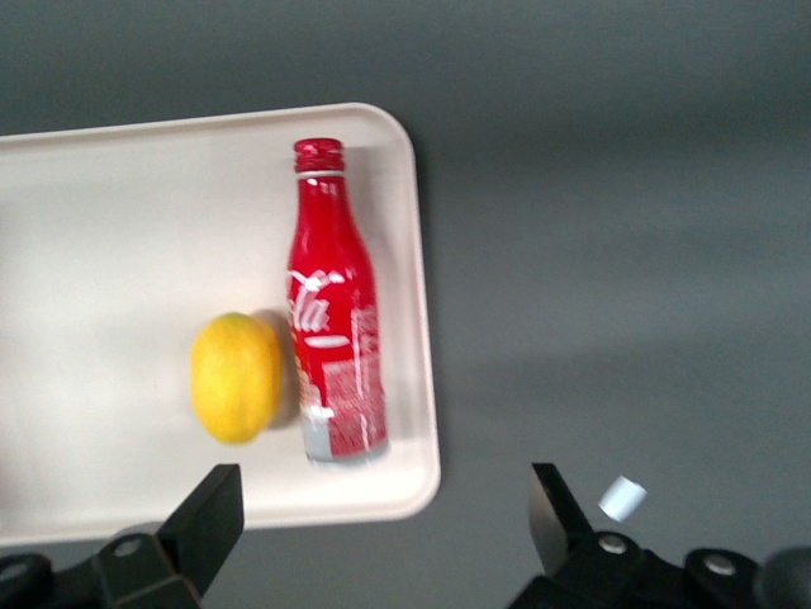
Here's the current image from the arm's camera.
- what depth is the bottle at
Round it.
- 27cm
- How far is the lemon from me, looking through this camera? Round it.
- 27cm
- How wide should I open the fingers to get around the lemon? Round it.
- 5cm
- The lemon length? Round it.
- 8cm
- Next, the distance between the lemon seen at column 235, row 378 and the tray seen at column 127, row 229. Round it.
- 13cm
